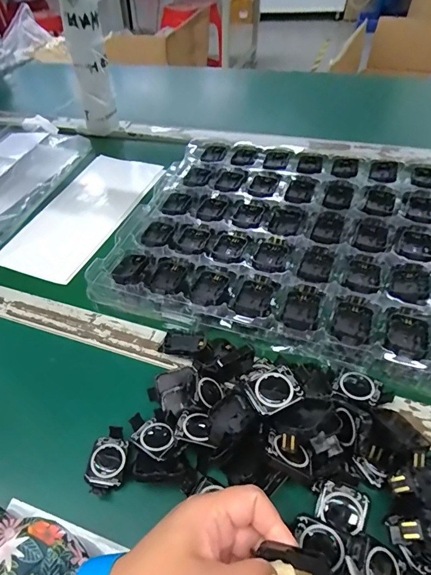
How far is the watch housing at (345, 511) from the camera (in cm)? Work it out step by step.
Edges: (313, 489), (369, 506)
Actual size ≈ 4.2 cm
Apparent size = √((369 - 313)² + (506 - 489)²) = 59 px
Focal length ≈ 380 px
Depth = focal length · actual size / apparent size = 380 · 4.2 / 59 = 27.1 cm
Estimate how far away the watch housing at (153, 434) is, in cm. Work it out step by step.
Edges: (130, 419), (174, 451)
Actual size ≈ 4.5 cm
Apparent size = √((174 - 130)² + (451 - 419)²) = 54 px
Depth = focal length · actual size / apparent size = 380 · 4.5 / 54 = 31.7 cm
